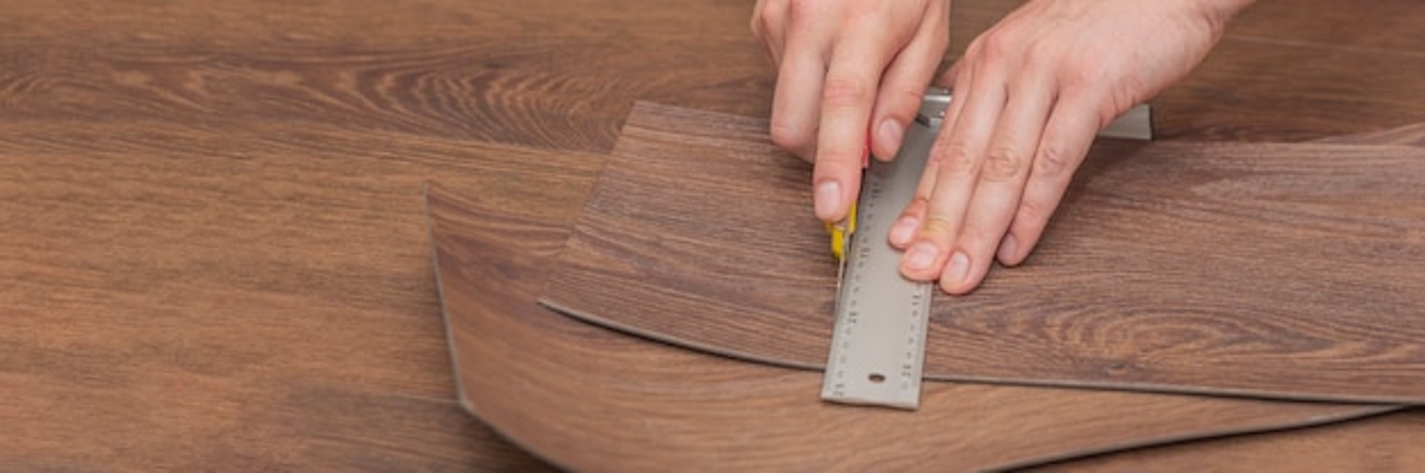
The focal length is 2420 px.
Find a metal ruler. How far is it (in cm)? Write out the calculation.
Position in the image: (882, 285)
Edges: (832, 401), (948, 92)
Size in pixels = √((948 - 832)² + (401 - 92)²) = 330 px
Physical size ≈ 16.0 cm
Depth = focal length × physical size / size in pixels = 2420 × 16.0 / 330 = 117.3 cm
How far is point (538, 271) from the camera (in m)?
1.198
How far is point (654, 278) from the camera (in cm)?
119.0
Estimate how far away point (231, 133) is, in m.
1.361
